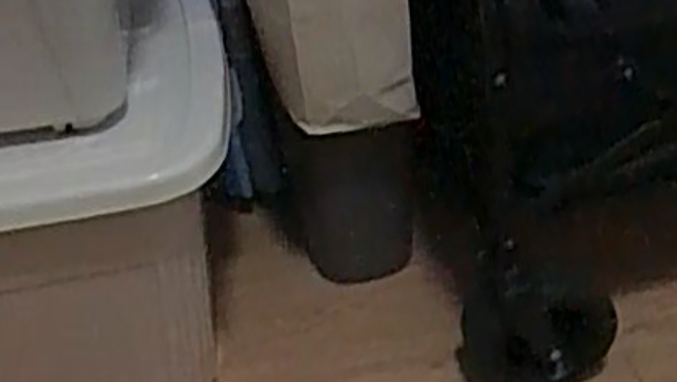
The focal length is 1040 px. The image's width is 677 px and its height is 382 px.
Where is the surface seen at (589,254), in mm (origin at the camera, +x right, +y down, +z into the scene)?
(287, 72, 1203)

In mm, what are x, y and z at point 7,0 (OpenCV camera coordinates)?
(-279, -160, 856)

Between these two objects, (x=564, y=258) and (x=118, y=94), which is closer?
(x=118, y=94)

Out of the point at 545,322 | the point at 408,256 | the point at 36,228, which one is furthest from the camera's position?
the point at 408,256

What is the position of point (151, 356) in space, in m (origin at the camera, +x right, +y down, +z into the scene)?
(-0.200, 0.176, 1.117)

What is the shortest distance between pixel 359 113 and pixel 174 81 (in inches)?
8.04

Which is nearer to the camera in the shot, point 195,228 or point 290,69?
point 195,228

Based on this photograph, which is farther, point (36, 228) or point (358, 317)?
point (358, 317)

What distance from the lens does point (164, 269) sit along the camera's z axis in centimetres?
102.6

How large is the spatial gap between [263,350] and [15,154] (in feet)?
1.444

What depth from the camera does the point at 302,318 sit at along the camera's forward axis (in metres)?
1.303

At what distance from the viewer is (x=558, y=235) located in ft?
3.968

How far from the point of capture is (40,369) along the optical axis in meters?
1.090

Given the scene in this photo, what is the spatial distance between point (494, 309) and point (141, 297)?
0.423 metres

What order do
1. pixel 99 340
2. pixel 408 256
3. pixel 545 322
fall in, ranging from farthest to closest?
pixel 408 256 → pixel 545 322 → pixel 99 340

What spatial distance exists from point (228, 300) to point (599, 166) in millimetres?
478

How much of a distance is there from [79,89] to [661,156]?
0.616 m

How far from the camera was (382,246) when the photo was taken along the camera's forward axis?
1.388 meters

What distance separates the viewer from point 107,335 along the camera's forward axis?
108.0 cm

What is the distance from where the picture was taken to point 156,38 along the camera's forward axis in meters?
1.079

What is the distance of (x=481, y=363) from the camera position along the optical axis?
1221 millimetres

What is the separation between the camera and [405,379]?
122.9 centimetres

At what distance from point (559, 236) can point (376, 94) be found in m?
0.279
